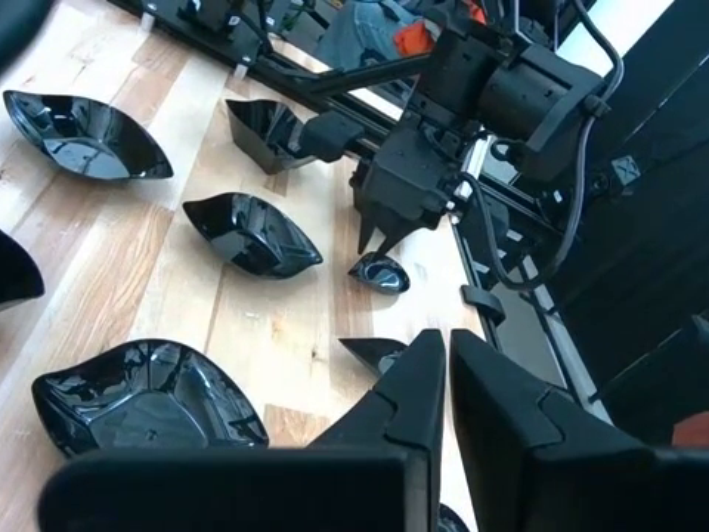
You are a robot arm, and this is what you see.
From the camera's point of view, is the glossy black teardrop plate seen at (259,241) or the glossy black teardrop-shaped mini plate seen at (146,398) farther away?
the glossy black teardrop plate

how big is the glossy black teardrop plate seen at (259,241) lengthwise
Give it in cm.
8.5 centimetres

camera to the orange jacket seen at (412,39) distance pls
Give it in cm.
191.4 centimetres

